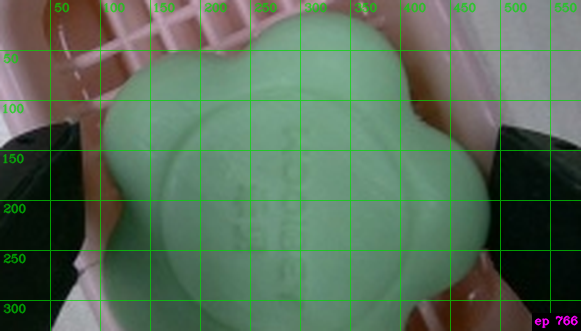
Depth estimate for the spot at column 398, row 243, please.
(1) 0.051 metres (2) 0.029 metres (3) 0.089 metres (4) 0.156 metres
(3) 0.089 metres

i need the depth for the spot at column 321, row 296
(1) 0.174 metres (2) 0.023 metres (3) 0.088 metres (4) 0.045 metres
(3) 0.088 metres

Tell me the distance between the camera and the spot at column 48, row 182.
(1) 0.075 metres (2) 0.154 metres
(1) 0.075 metres

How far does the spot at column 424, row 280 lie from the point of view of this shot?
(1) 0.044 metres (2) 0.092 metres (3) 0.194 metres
(2) 0.092 metres

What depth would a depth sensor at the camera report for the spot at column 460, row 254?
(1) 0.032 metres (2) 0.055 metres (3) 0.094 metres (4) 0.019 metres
(3) 0.094 metres

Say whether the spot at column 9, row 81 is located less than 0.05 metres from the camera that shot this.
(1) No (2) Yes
(1) No

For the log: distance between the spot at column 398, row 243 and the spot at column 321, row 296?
0.014 metres

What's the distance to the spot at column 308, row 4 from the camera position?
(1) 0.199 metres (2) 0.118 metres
(2) 0.118 metres

